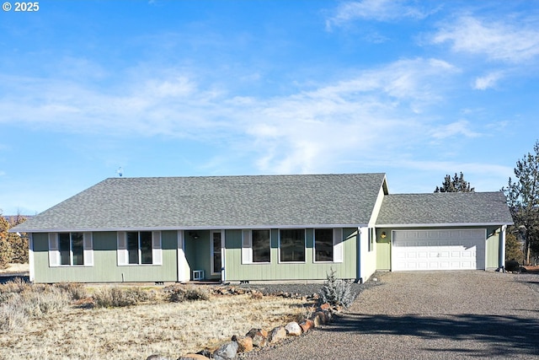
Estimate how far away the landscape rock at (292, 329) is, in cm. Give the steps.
Endpoints: (284, 328), (301, 328)
Real span ≈ 31.4 cm
Apparent span = 301 - 284 = 17 px
Focal length ≈ 520 px
Distance = focal length * real span / apparent span = 520 * 31.4 / 17 = 960.5 cm
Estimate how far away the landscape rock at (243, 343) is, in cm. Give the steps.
Endpoints: (231, 339), (252, 339)
Real span ≈ 34.3 cm
Apparent span = 252 - 231 = 21 px
Distance = focal length * real span / apparent span = 520 * 34.3 / 21 = 849.3 cm
